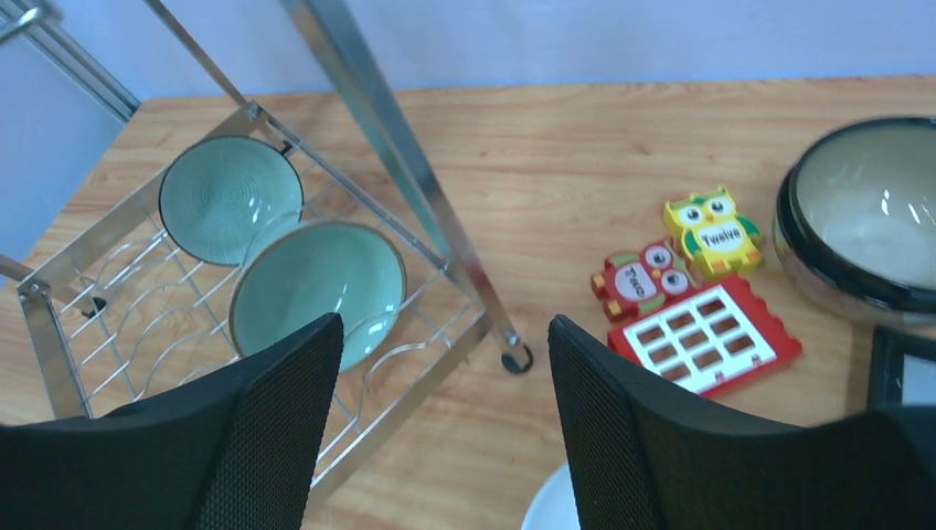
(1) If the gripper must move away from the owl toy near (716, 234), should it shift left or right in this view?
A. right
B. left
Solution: B
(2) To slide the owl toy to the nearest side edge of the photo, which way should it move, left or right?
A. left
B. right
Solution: B
